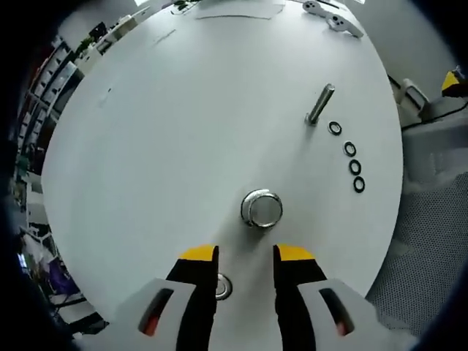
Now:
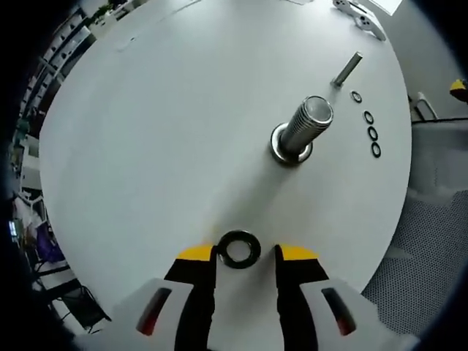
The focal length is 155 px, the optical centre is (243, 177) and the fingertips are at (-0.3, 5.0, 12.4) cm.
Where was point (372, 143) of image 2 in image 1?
[355, 178]
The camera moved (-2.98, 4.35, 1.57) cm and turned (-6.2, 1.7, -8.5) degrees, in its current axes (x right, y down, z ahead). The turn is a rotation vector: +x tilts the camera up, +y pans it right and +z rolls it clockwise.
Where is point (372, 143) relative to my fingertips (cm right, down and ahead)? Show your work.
Match in image 1: (355, 178)
Lens distortion: too large to triangulate
Depth by eye ≈ 13.5 cm
Right of the camera ≈ 15.5 cm
Down from the camera ≈ -4.1 cm
Offset = (right, down, depth) − fingertips = (15.5, -4.1, 13.5) − (-0.3, 5.0, 12.4) = (15.8, -9.1, 1.1) cm
Would the fingertips close on that exact spot? no
